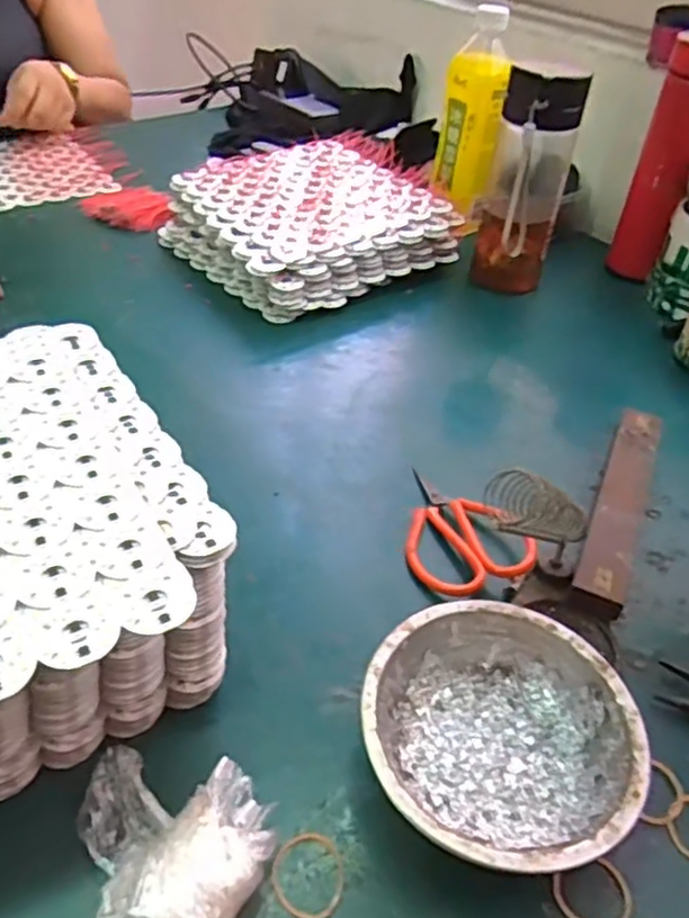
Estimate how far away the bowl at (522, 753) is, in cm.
34.6
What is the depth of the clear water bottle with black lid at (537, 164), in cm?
66.7
